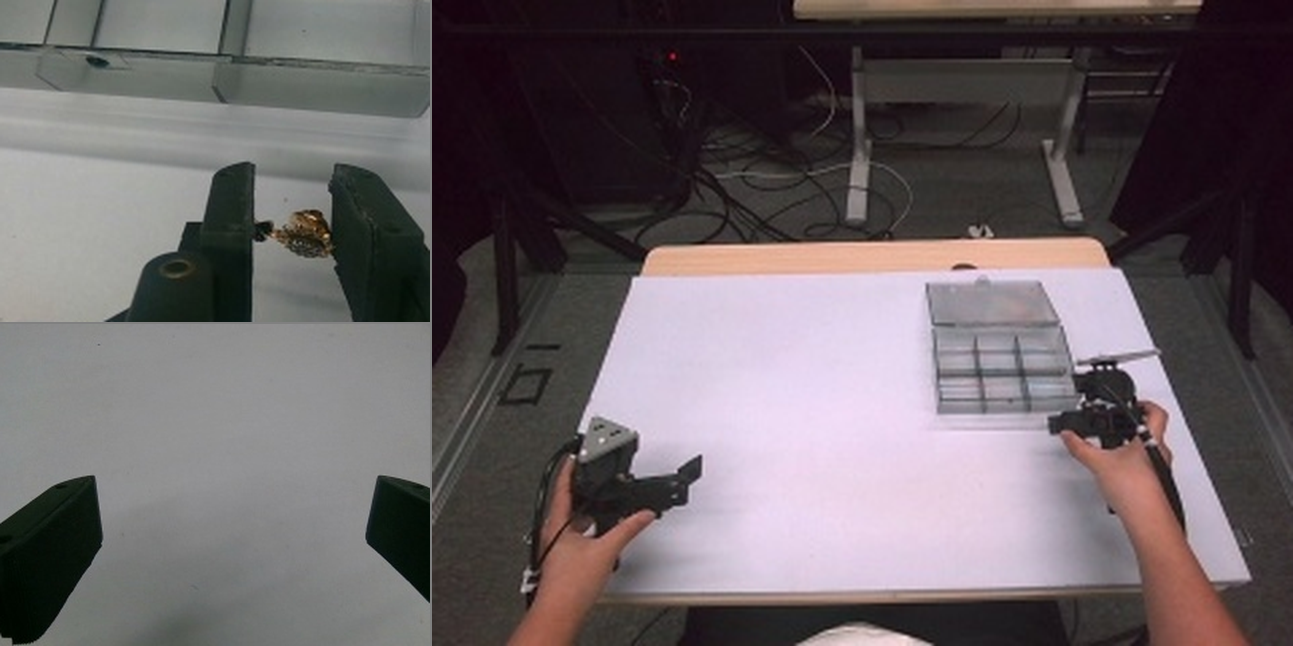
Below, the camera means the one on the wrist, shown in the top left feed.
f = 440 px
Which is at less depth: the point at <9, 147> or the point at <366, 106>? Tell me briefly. The point at <366, 106> is nearer.
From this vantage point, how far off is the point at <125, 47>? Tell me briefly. The camera is 169 millimetres from the point at <125, 47>.
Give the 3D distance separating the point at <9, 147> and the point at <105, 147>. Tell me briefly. My estimate is 39 millimetres.
